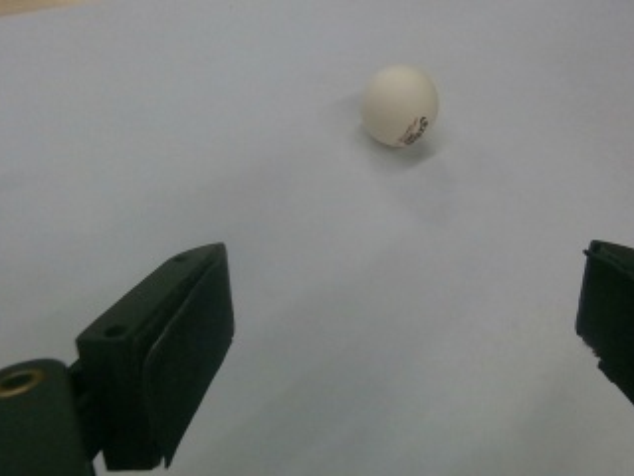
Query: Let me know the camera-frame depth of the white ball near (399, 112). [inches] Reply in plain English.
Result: The white ball near (399, 112) lies at roughly 8.1 in from the camera.
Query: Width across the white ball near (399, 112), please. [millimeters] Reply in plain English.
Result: For the white ball near (399, 112), the width is 36 mm.
